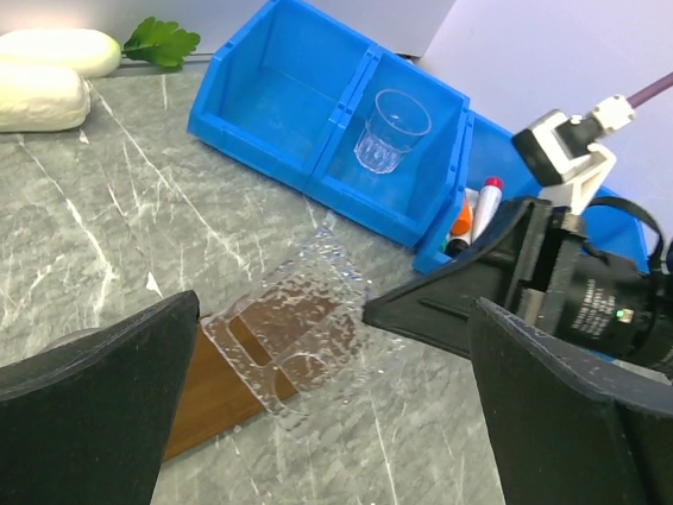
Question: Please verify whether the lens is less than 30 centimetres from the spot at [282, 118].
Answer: Nope

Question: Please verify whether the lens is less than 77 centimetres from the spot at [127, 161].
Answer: Yep

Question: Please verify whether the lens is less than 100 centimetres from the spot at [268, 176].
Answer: Yep

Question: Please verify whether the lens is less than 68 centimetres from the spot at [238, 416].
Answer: Yep

